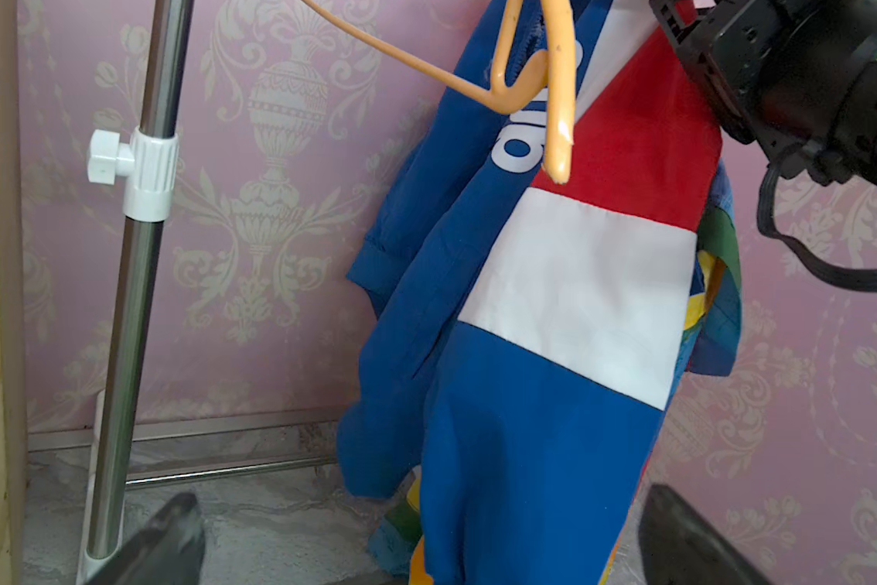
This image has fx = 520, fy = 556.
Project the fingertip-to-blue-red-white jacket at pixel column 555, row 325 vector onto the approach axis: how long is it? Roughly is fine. About 17 cm.
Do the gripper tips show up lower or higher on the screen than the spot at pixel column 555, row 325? Lower.
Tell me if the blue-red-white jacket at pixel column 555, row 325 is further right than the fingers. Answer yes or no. Yes.
